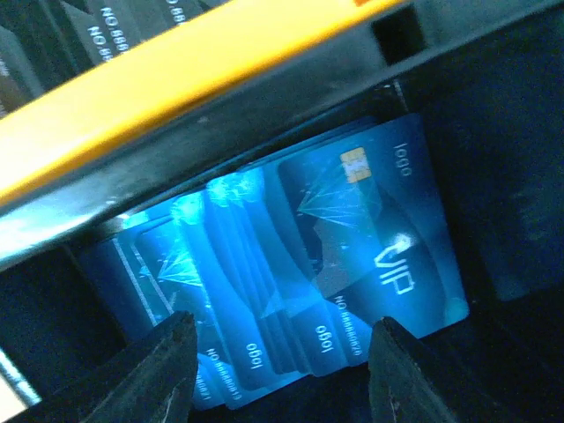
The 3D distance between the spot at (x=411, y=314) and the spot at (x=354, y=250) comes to 3.4 centimeters.
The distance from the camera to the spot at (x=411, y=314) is 12.6 centimeters.
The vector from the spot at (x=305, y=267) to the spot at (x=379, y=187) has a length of 3.7 centimeters.
